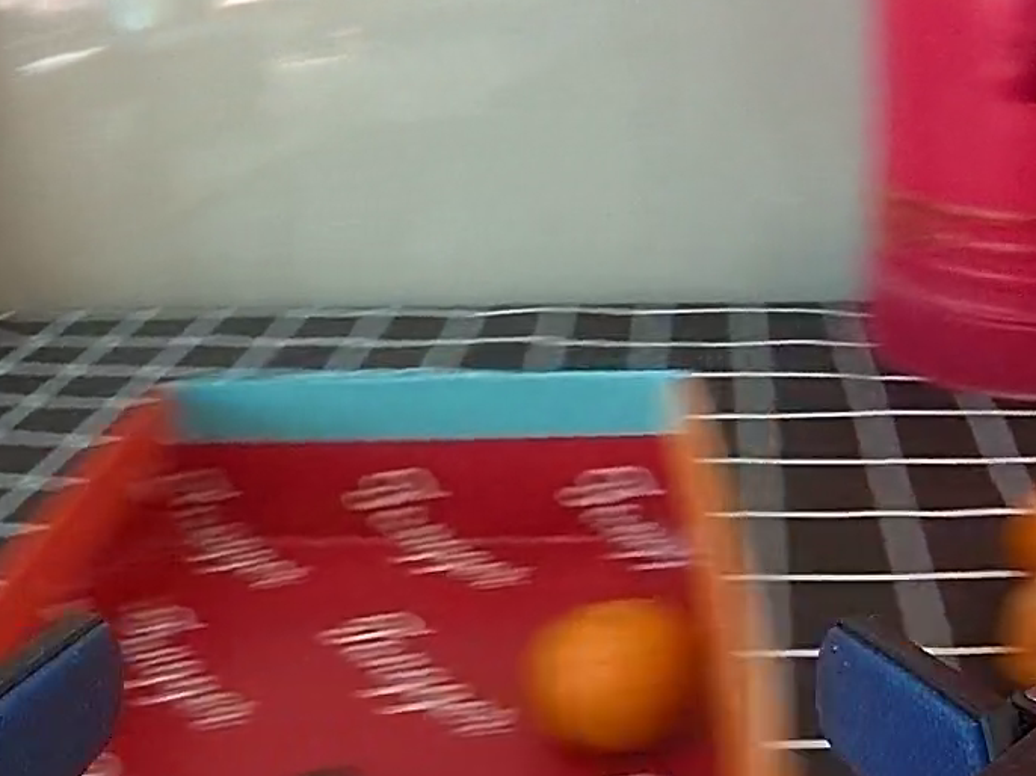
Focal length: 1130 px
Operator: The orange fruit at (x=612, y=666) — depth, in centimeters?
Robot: About 25.1 centimeters
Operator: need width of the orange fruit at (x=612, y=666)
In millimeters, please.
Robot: About 40 millimeters
